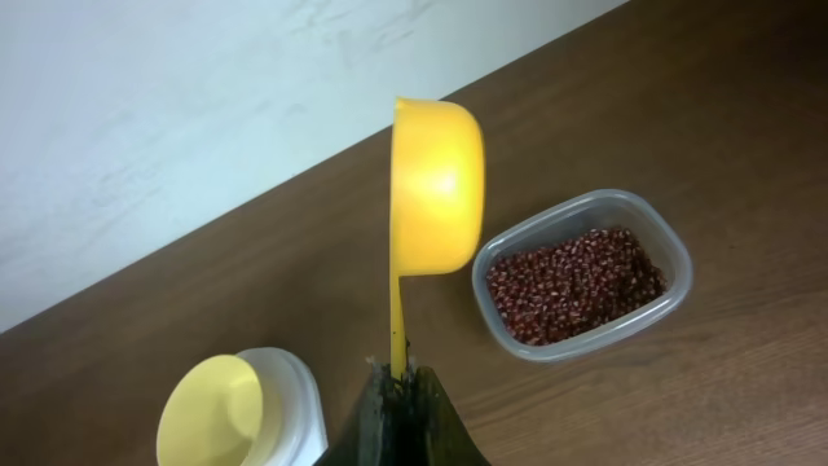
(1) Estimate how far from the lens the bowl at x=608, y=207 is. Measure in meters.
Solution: The z-distance from the camera to the bowl at x=608, y=207 is 0.368 m.
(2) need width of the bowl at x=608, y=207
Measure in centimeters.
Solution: For the bowl at x=608, y=207, the width is 16.3 cm.
